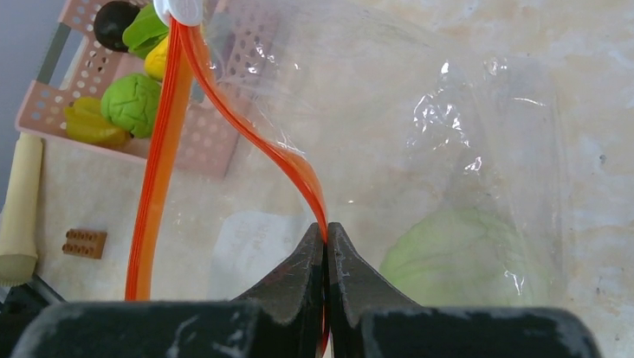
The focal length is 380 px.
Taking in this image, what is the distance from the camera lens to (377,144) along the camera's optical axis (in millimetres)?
312

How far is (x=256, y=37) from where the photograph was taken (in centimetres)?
38.2

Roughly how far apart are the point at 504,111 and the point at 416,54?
0.092 m

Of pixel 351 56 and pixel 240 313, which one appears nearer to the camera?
pixel 240 313

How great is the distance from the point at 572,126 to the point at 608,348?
0.139 metres

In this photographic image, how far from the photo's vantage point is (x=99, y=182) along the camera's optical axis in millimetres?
496

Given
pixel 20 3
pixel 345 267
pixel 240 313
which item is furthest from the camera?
pixel 20 3

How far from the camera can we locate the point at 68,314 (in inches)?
1.33

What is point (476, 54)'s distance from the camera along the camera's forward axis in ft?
0.951

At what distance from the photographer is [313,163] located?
1.112ft

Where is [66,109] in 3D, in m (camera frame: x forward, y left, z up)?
(0.476, 0.310, 0.086)

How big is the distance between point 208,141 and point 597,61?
1.046ft

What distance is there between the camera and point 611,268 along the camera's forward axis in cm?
21.3

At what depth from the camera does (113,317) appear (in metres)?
0.033

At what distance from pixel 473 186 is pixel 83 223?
47.0 cm

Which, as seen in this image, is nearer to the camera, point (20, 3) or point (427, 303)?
point (427, 303)

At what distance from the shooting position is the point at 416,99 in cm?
30.5

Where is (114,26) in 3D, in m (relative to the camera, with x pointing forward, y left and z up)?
(0.475, 0.251, 0.190)

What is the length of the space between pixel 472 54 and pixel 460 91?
3.3 cm

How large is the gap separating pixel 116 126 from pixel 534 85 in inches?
17.03

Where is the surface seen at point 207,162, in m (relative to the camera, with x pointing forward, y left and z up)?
(0.364, 0.104, 0.016)

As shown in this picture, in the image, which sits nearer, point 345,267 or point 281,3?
point 345,267

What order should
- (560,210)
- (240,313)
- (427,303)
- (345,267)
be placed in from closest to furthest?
(240,313) < (345,267) < (560,210) < (427,303)
